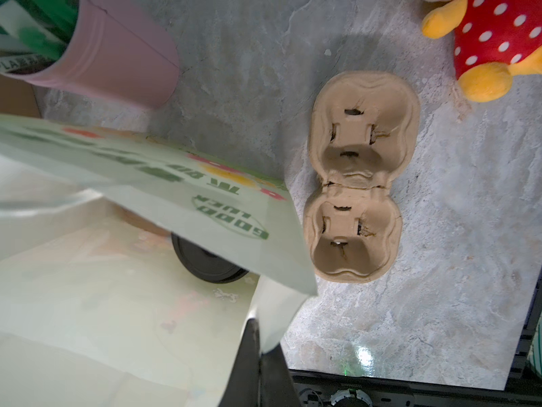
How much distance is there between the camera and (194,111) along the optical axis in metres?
0.306

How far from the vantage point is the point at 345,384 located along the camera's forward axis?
39.2 centimetres

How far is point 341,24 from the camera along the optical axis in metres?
0.279

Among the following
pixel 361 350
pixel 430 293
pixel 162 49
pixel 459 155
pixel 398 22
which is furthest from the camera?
pixel 361 350

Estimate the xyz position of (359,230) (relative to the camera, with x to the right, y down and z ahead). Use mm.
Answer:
(117, 34, 312)

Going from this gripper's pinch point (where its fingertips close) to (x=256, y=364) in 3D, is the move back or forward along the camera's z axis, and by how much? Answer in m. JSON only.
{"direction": "back", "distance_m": 0.024}

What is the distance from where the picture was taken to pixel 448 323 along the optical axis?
36.3 cm

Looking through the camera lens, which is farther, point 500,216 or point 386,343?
point 386,343

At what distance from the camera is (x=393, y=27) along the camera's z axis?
0.914ft

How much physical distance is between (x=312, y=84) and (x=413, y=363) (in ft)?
1.405

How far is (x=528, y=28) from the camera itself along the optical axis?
22.4cm

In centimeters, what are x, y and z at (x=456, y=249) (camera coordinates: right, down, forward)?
(25.9, 6.1, 33.7)

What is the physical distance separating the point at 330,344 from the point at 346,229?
7.67 inches

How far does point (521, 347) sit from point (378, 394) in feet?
0.735

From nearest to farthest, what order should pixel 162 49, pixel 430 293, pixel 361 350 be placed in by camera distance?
pixel 162 49
pixel 430 293
pixel 361 350

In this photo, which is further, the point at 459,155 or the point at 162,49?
the point at 459,155

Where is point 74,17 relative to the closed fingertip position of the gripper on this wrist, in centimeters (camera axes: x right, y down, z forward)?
(-12.7, -16.7, 5.1)

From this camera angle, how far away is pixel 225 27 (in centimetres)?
28.3

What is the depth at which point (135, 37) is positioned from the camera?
0.654ft

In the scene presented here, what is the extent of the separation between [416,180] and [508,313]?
0.785ft

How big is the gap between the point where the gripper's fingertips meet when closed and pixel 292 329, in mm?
317

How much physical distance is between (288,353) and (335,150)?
316 mm

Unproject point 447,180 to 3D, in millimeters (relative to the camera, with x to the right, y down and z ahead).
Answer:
(232, -29, 316)

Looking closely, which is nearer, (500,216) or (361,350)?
(500,216)

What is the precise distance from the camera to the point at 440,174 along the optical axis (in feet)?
1.034

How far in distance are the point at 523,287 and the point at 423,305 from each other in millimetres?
134

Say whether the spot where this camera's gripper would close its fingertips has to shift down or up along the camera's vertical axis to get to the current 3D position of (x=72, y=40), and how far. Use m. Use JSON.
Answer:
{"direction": "up", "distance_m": 0.154}
